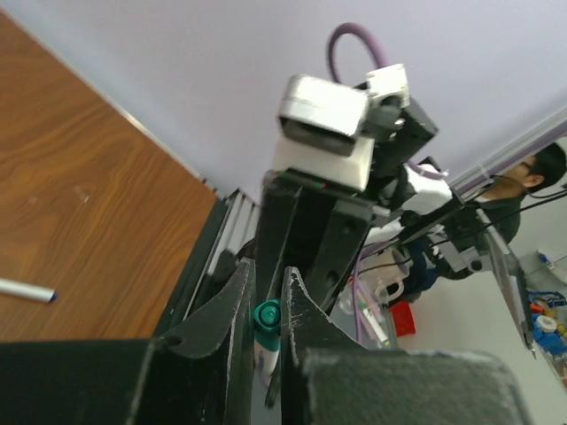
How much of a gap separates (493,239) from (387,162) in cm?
51.9

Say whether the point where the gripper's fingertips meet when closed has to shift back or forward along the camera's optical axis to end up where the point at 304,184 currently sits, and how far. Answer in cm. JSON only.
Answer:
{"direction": "forward", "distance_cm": 4.9}

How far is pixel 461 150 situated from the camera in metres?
0.672

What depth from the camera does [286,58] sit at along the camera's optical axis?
614mm

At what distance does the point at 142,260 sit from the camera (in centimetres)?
47.8

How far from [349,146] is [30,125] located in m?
0.487

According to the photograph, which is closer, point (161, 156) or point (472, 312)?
point (161, 156)

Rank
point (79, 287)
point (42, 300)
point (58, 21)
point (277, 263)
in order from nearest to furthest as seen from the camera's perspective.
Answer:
point (277, 263), point (42, 300), point (79, 287), point (58, 21)

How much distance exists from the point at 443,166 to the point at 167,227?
21.16 inches

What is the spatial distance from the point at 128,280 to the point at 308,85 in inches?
15.19

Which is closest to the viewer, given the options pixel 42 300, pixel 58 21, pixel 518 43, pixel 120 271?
pixel 42 300

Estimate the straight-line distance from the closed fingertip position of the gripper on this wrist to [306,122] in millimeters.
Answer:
71

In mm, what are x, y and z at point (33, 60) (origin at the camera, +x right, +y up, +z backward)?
(-404, 245, -540)

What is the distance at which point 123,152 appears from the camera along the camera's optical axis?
1.884ft

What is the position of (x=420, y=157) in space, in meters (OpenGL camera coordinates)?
(0.260, 0.115, -0.681)

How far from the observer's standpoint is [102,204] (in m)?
0.481

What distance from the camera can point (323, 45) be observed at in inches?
23.37

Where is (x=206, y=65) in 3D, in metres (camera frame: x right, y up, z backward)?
(-0.152, 0.277, -0.635)

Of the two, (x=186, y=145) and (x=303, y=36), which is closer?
(x=303, y=36)

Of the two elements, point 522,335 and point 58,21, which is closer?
point 522,335

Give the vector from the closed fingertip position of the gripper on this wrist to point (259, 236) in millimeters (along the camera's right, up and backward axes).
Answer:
(-9, 12, -51)

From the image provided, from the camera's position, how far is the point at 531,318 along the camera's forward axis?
565 mm

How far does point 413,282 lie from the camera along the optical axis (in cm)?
137.5

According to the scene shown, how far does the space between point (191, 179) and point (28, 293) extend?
0.373 metres

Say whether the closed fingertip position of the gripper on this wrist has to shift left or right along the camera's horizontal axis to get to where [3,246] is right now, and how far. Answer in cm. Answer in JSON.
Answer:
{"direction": "left", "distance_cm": 28.9}

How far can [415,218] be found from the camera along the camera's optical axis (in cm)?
54.7
